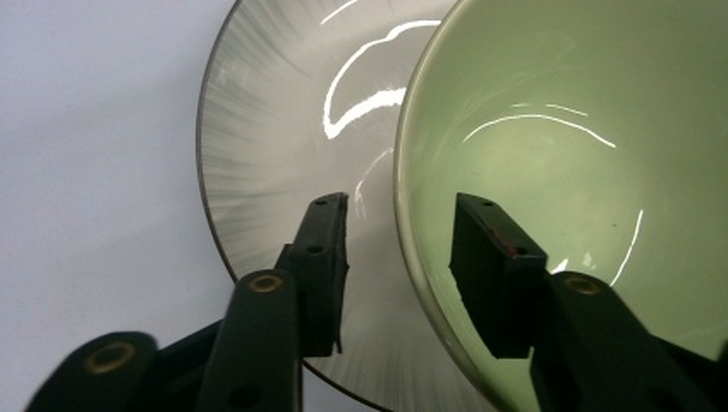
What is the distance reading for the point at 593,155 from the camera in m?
0.126

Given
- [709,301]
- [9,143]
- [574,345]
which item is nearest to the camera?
[574,345]

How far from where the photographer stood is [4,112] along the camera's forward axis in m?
0.132

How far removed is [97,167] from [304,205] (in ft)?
0.251

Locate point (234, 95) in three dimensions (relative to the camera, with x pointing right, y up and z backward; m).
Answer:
(-0.044, 0.037, -0.125)

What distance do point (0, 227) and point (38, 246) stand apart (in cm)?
1.4

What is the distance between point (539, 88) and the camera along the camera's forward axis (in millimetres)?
116

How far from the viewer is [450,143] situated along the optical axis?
114mm

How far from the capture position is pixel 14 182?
0.426 feet

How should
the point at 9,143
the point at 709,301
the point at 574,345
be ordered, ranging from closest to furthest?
the point at 574,345 < the point at 709,301 < the point at 9,143

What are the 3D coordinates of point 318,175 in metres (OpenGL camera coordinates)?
(-0.017, 0.011, -0.139)

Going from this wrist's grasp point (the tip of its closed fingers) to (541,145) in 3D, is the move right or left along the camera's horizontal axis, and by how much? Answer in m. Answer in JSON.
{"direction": "right", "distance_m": 0.050}

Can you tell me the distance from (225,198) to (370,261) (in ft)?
0.181

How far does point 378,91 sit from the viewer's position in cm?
14.6

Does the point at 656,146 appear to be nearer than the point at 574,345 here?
No

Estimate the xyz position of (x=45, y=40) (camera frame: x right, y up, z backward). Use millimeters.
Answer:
(-118, 62, -137)

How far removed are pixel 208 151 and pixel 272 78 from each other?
0.124 ft

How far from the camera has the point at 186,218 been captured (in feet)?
0.447

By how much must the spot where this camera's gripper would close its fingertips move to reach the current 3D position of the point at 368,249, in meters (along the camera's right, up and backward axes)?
(-0.008, -0.009, -0.025)

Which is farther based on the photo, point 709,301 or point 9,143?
point 9,143

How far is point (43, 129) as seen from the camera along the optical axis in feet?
0.437

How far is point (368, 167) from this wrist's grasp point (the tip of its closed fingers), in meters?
0.037

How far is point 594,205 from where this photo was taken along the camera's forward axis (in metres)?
0.126

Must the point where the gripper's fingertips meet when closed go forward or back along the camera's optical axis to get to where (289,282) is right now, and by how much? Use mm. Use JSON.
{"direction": "back", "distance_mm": 44}

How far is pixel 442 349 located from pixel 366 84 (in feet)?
0.338

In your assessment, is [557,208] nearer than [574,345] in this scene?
No

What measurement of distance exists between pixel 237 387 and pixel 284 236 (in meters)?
0.085
